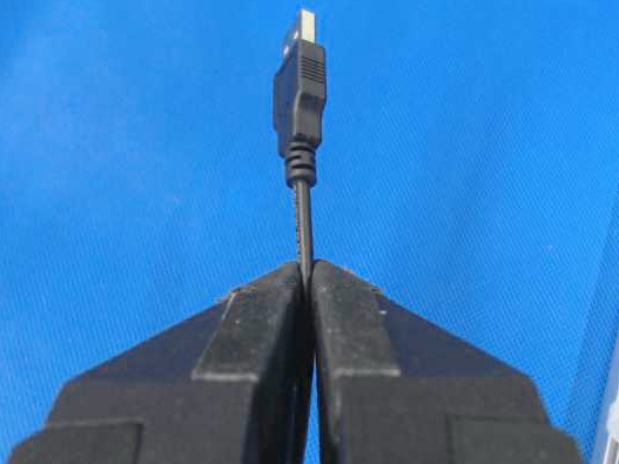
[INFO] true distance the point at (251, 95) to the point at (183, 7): 5 cm
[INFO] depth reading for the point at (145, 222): 28 cm
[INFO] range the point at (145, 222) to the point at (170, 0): 10 cm
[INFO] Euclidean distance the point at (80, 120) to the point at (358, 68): 11 cm
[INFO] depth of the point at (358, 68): 29 cm
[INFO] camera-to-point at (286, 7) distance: 31 cm
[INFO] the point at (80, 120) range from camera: 29 cm
